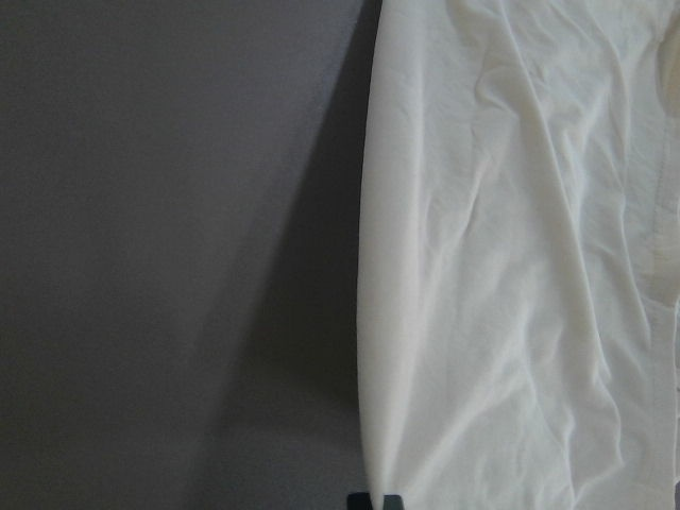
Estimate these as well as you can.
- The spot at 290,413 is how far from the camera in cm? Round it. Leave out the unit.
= 21
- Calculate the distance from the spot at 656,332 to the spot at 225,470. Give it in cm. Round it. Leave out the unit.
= 29
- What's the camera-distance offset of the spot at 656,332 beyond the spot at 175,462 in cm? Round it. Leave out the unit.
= 13
